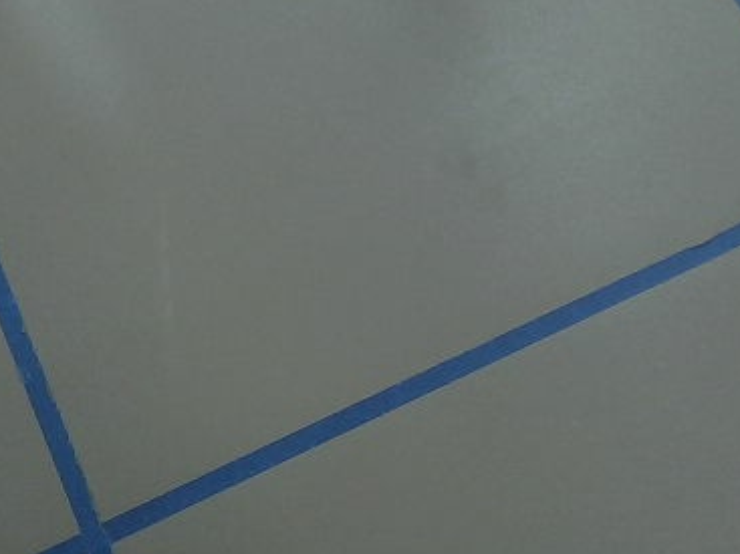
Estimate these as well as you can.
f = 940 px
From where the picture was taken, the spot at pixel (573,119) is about 47.1 centimetres away.
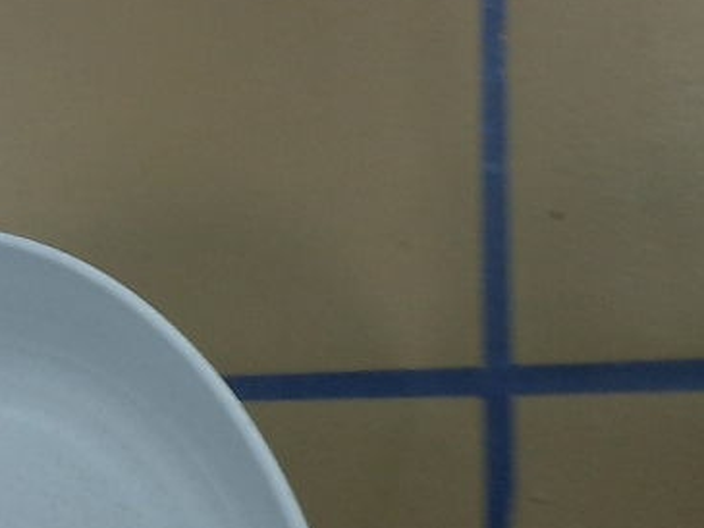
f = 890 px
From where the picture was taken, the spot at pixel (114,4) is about 43.8 centimetres away.
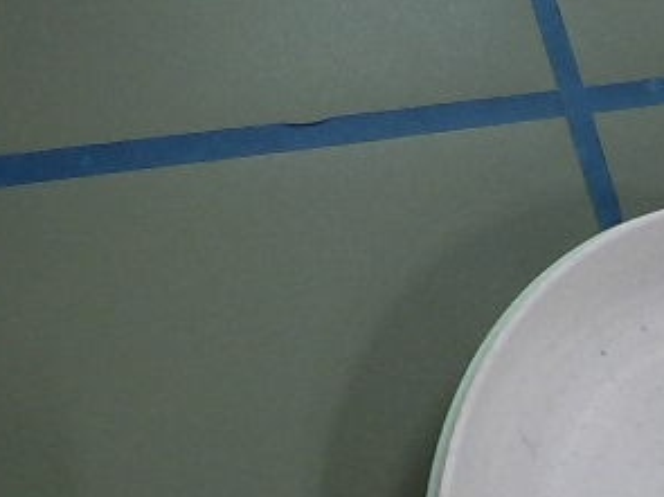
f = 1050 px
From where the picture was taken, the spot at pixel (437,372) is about 33.2 centimetres away.
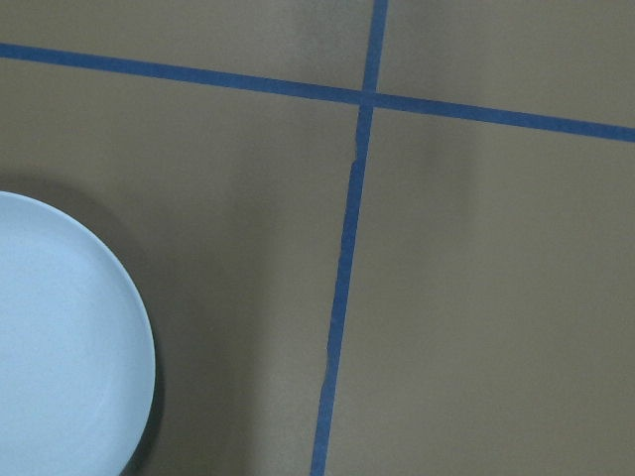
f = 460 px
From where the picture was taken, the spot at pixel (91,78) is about 32.2 centimetres away.
